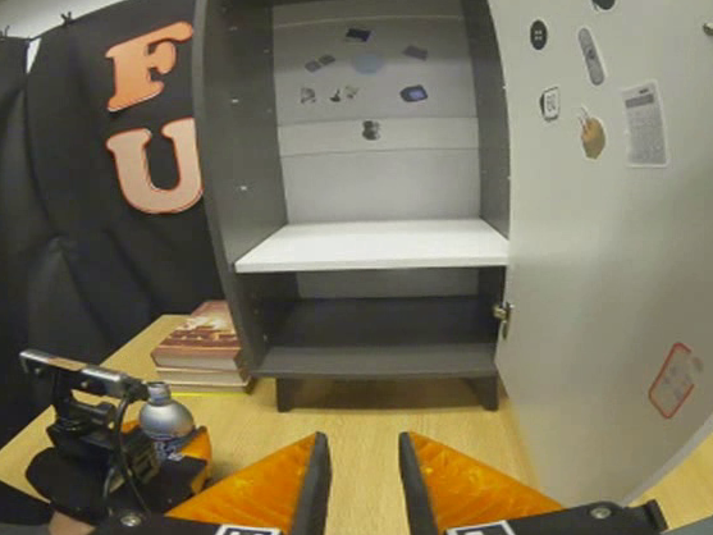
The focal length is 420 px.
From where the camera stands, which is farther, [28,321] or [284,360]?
[28,321]

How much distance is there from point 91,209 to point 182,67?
18.84 inches

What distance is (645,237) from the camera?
20.9 centimetres

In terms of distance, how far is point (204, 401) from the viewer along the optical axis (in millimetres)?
712

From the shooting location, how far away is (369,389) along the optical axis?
2.386 feet

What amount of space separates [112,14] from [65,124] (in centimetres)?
37.3

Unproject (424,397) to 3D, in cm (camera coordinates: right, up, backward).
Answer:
(12.2, -26.3, -68.9)

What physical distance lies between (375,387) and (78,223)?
2.945ft

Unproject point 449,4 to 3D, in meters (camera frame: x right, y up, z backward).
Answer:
(0.199, 0.647, -0.693)

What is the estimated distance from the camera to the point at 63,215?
900 millimetres

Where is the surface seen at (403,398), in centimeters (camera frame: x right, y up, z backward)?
(8.5, -26.6, -69.3)

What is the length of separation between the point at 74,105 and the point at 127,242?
0.468 meters

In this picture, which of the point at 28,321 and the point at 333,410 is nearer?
the point at 333,410

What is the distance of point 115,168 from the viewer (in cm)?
89.6

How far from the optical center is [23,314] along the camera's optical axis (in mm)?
915

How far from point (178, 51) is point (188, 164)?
0.338m

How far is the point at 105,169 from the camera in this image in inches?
35.14

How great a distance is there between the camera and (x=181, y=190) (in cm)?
93.8

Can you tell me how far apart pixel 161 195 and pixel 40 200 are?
390 mm

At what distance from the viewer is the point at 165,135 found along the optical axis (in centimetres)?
88.3
